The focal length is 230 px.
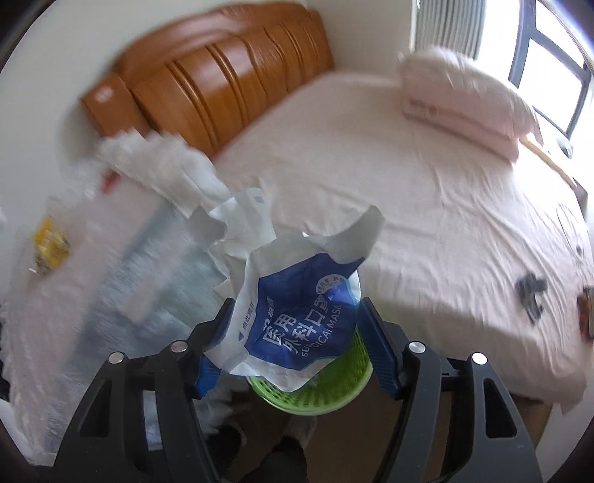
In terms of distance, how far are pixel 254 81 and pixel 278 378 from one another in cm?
103.6

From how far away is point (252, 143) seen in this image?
0.803 m

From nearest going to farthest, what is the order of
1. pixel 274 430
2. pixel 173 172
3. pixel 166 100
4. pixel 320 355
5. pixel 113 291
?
pixel 320 355 < pixel 113 291 < pixel 173 172 < pixel 166 100 < pixel 274 430

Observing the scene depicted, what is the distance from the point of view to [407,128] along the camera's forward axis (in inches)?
31.65

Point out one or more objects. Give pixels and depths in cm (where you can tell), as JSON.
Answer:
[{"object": "green basket", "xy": [334, 386]}, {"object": "blue mask wrapper", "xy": [297, 319], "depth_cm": 10.4}]

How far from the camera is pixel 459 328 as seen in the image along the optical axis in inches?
16.13

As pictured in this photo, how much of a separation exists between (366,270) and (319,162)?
1.306 ft

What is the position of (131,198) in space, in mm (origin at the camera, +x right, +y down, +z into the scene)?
(-243, -68, 269)

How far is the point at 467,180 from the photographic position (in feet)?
2.079

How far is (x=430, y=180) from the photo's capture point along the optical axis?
64.1cm

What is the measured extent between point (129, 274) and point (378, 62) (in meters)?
1.722

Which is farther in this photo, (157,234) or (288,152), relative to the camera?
(288,152)

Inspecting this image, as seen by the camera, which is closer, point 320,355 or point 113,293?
point 320,355

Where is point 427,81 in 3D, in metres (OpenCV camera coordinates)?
(0.534, -0.663, 0.636)

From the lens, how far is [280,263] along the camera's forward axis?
0.314ft

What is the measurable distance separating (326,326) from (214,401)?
65.9cm

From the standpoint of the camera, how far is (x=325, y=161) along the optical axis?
2.350 ft

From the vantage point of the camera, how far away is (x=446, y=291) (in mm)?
445
